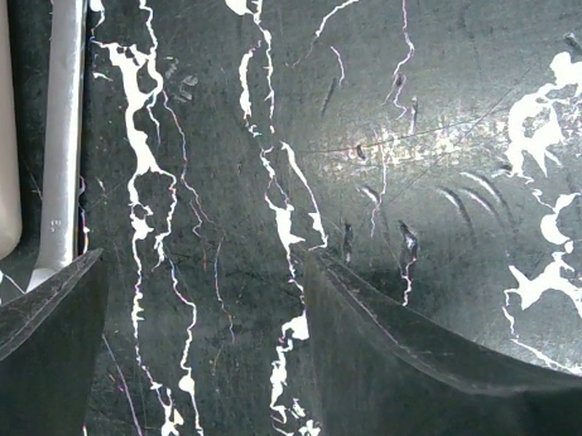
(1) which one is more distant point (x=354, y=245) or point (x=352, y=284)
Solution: point (x=354, y=245)
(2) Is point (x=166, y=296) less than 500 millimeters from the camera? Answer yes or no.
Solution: yes
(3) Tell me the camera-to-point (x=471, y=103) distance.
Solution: 200 millimeters
